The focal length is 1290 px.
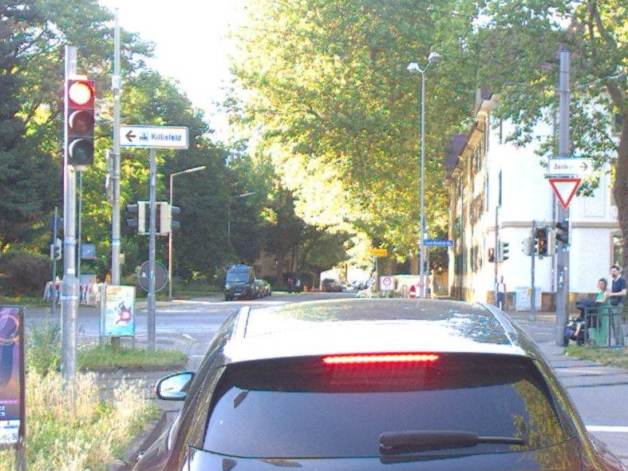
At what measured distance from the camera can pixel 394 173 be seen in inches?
2572

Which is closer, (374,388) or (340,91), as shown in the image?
(374,388)

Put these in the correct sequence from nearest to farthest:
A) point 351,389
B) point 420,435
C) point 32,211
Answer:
point 420,435 → point 351,389 → point 32,211

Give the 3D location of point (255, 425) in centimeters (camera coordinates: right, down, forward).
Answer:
(-18, 55, 393)

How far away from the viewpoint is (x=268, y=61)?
64553 millimetres

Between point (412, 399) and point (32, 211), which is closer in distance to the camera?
point (412, 399)

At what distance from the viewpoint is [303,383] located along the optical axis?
159 inches

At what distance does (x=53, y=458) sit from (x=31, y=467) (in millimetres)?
663

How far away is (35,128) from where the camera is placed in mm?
62589

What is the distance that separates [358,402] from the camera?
12.9 ft

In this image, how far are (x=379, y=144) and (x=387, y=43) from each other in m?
4.66

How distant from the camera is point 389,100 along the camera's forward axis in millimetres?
64017

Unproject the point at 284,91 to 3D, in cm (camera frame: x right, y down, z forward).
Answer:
(-151, -703, 6630)

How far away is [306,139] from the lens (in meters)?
64.7

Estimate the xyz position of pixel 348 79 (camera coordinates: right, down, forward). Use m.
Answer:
(1.67, -7.11, 61.92)

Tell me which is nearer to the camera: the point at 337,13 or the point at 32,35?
the point at 337,13

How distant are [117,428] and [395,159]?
50985 mm

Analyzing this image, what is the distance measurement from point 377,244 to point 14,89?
773 inches

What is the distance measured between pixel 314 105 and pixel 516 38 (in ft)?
71.8

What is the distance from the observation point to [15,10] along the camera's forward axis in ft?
208

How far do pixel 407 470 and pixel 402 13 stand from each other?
2353 inches

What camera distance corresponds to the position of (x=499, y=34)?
4367 cm

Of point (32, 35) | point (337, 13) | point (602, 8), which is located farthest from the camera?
point (32, 35)
